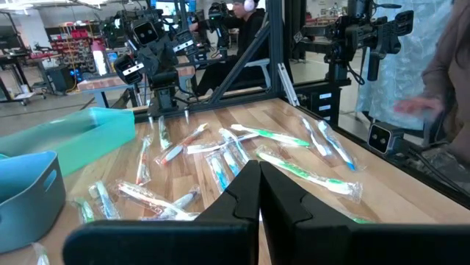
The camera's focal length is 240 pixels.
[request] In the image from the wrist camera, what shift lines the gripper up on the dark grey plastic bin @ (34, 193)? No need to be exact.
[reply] 276 millimetres to the left and 123 millimetres down in the gripper's own frame.
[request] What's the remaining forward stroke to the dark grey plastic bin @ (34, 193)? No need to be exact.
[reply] 167 millimetres more.
